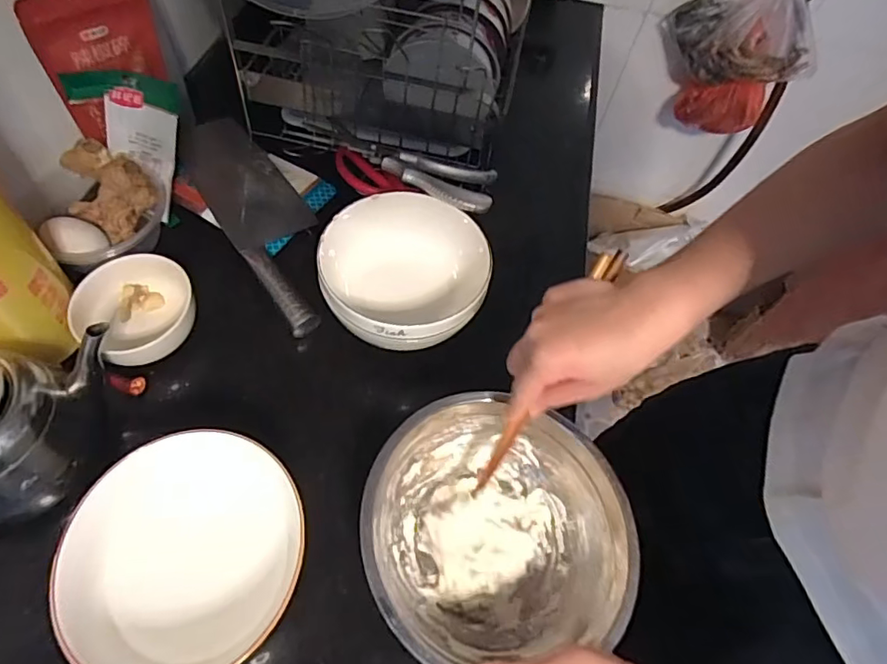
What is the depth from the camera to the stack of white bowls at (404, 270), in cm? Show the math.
Edges: (316, 270), (491, 270)
Real size across the line of sight ~ 17.0 cm
Size in pixels = 491 - 316 = 175 px
Focal length ~ 550 px
Depth = focal length * real size / size in pixels = 550 * 17.0 / 175 = 53.4 cm
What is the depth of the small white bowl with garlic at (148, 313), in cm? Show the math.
Edges: (67, 309), (196, 309)
Real size across the line of sight ~ 12.2 cm
Size in pixels = 196 - 67 = 129 px
Depth = focal length * real size / size in pixels = 550 * 12.2 / 129 = 52.0 cm
